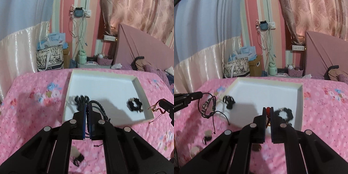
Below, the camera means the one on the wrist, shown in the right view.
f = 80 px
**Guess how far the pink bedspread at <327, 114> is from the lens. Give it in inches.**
8.4 inches

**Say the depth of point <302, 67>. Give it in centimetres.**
93.8 centimetres

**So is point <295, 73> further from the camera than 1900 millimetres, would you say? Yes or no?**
no

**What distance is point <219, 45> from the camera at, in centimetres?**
52.7 centimetres

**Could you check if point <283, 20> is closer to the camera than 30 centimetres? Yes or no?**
no

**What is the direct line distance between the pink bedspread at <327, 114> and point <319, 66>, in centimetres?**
77.2 centimetres

